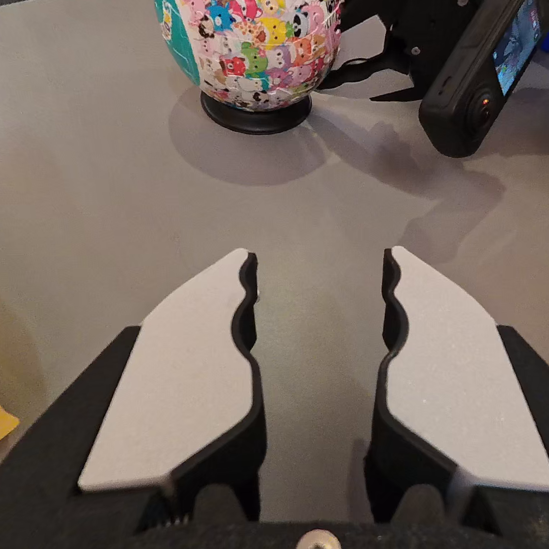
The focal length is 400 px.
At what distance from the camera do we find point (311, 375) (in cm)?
21.3

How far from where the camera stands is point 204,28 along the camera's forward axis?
24.2 centimetres

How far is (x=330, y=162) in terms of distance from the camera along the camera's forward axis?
0.992 ft

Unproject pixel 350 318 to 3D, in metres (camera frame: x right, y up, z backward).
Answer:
(0.047, -0.026, -0.232)

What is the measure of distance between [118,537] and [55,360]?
0.612 ft

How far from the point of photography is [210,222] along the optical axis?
0.27m

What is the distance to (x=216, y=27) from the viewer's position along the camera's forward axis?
239mm

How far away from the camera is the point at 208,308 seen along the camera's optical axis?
10.0 centimetres

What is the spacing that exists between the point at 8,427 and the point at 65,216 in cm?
14.1

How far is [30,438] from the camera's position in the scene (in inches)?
2.86

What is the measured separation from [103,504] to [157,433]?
1.2cm

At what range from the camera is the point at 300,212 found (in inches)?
10.86

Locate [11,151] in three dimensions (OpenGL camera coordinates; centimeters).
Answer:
(-17.9, 8.5, -30.3)

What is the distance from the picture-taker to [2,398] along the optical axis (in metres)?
0.21

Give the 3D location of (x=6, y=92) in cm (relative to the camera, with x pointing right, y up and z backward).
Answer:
(-20.2, 14.0, -33.8)
